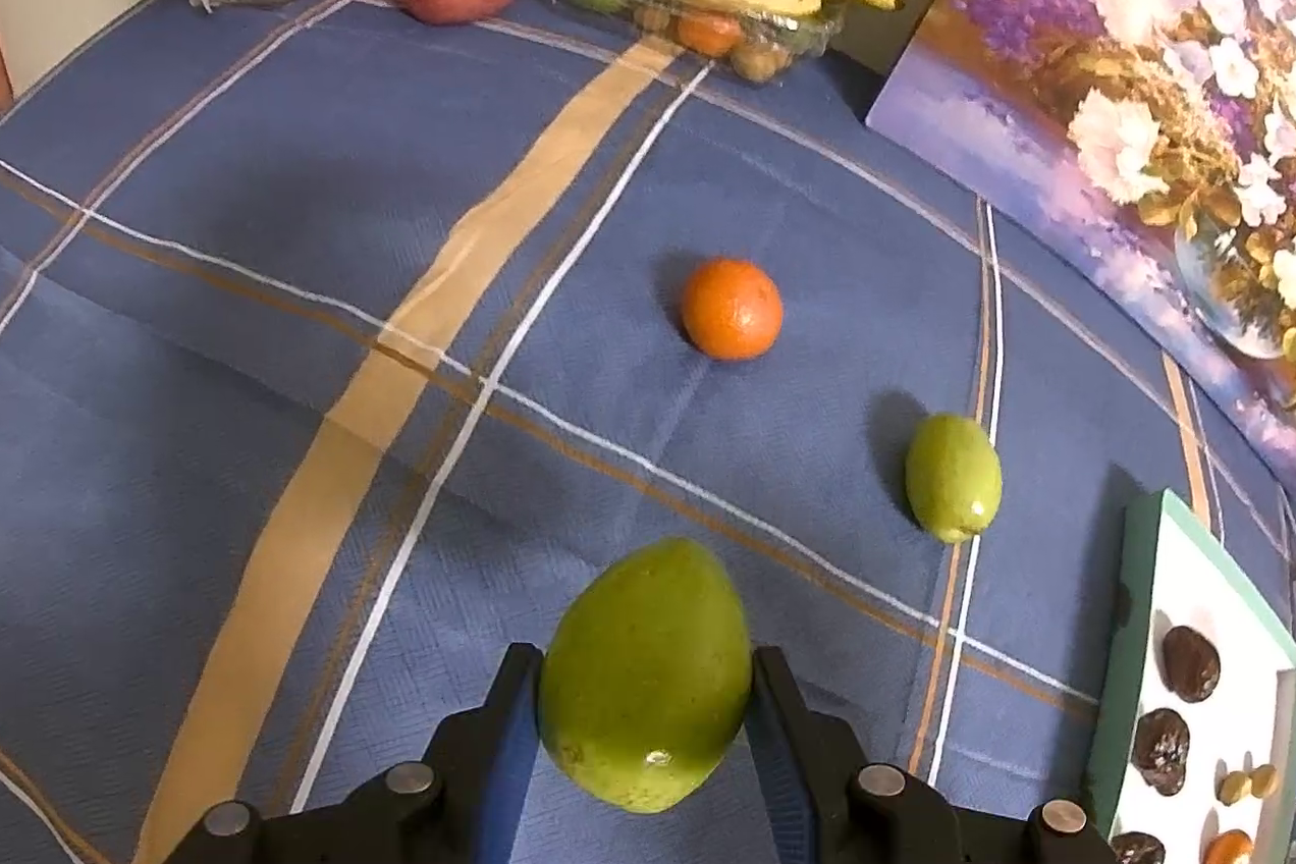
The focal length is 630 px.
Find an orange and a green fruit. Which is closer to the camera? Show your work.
Orange: pixel (731, 304), depth ≈ 20.9 cm
Green fruit: pixel (646, 671), depth ≈ 9.9 cm
Compare the depths: 9.9 < 20.9
Closer: green fruit
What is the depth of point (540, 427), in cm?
20.5
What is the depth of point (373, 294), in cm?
20.6
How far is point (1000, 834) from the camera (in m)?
0.07
